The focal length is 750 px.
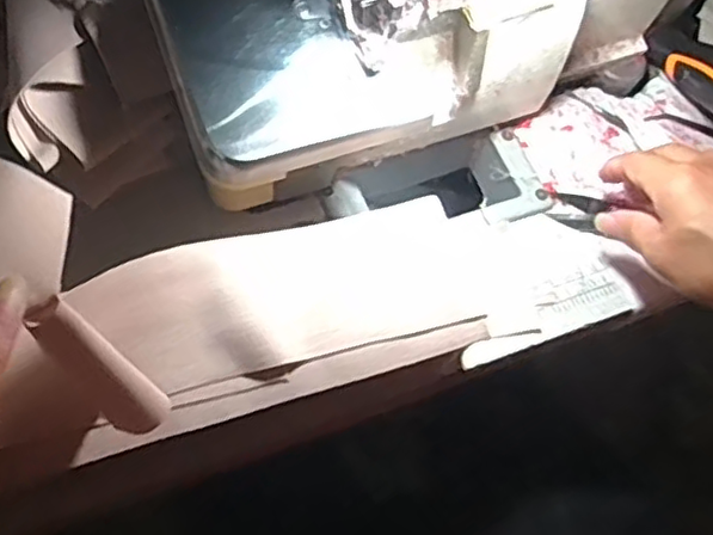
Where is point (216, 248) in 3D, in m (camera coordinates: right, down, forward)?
(-0.069, -0.010, 0.358)

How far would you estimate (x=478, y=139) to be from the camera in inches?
19.56

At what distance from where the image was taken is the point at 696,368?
66.5cm

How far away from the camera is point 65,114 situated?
394 mm

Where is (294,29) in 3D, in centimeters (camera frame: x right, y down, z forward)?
(-3.3, -12.4, 37.3)

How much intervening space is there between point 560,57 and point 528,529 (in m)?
0.321

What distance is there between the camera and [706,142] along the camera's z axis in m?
0.494

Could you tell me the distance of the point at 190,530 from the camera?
52.8 centimetres

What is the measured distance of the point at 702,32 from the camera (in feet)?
1.727

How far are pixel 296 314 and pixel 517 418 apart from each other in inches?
11.55

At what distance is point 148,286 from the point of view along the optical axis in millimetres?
344

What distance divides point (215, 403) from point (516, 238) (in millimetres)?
212

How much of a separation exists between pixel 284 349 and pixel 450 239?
0.131 metres

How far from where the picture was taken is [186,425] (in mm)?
351

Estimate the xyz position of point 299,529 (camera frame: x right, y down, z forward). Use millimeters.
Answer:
(-43, 176, 533)

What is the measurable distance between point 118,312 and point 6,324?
0.086 meters

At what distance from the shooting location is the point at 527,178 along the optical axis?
0.483 m

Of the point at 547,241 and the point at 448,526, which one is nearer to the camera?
the point at 547,241

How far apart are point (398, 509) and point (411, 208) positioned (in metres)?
0.237

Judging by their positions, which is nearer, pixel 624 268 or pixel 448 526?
pixel 624 268
